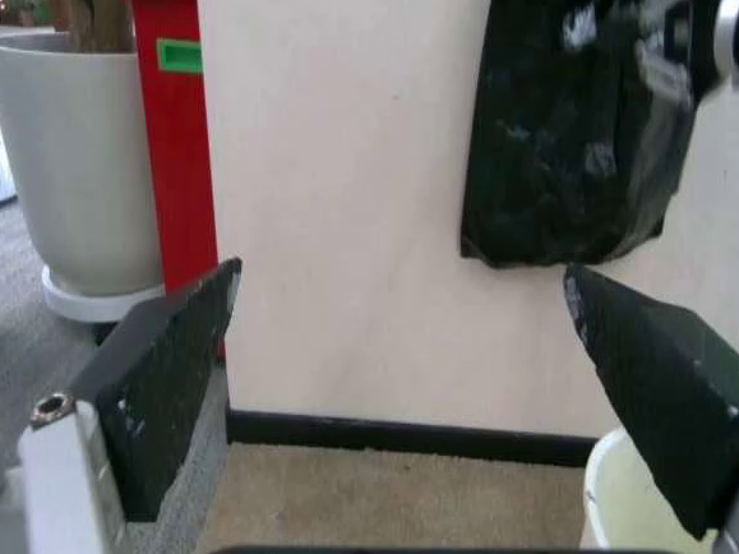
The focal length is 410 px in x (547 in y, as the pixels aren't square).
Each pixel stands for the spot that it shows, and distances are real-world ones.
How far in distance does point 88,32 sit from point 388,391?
846mm

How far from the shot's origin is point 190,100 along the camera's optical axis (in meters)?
0.738

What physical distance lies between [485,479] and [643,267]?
0.383 metres

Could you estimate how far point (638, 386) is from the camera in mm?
95

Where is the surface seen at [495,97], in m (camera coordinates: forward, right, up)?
(0.550, 0.169, 0.179)

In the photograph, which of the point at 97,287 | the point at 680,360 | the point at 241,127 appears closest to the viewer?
the point at 680,360

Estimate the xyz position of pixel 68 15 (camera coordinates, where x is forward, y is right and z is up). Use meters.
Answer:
(0.889, -0.657, 0.427)

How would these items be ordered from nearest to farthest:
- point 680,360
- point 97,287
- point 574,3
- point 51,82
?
point 680,360 → point 574,3 → point 51,82 → point 97,287

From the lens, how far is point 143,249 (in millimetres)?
908

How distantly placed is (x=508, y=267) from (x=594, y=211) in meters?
0.130

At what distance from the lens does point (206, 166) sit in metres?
0.767

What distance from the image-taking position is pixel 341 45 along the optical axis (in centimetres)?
57.7

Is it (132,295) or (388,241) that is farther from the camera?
(132,295)

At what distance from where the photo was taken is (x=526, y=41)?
52.4 centimetres

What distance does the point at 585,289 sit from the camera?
0.114 meters

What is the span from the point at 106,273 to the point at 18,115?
274 mm

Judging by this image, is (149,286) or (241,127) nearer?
(241,127)

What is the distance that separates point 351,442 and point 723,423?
2.477 ft

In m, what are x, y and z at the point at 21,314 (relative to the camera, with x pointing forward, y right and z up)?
(1.041, -0.888, -0.072)

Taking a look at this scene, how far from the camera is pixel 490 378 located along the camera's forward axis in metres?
0.742

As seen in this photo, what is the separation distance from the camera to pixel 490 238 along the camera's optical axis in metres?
0.610

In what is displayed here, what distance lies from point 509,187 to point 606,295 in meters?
0.504

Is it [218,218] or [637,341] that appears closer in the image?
[637,341]
